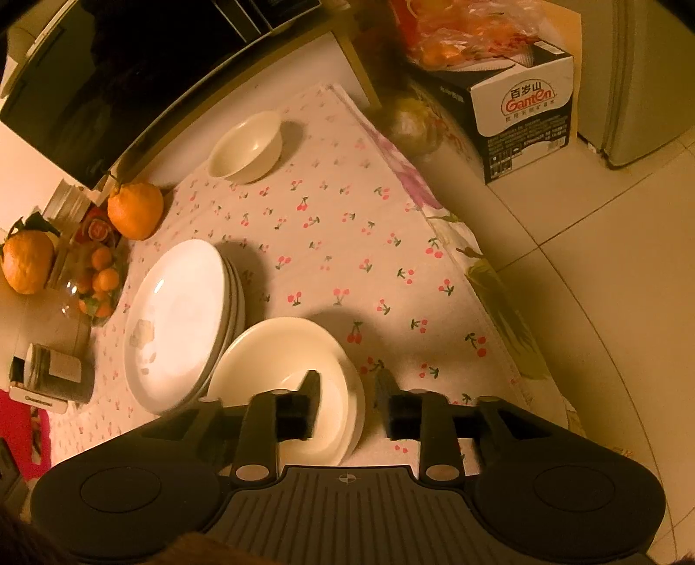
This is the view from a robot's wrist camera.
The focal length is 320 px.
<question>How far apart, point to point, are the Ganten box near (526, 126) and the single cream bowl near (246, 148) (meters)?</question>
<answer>about 0.487 meters</answer>
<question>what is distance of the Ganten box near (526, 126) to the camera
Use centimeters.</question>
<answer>about 47.1 centimeters</answer>
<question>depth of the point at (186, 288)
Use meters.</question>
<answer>about 0.312 meters</answer>
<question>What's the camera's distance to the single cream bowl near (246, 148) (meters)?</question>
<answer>about 0.388 meters</answer>
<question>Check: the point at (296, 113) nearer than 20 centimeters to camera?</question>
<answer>no</answer>
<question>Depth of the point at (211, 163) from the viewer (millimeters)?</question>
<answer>about 368 millimeters</answer>
